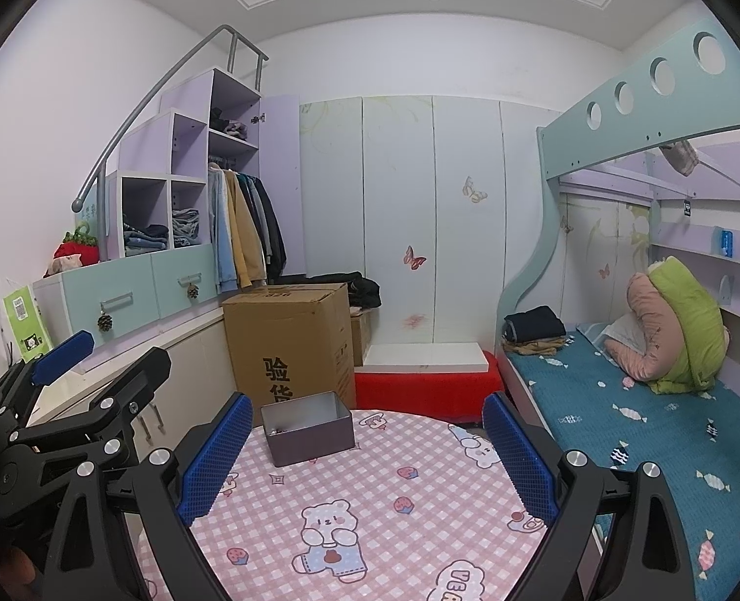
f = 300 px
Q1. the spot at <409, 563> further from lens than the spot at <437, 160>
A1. No.

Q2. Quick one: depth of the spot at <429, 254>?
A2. 1.67 metres.

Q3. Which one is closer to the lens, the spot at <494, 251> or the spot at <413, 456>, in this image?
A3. The spot at <413, 456>.

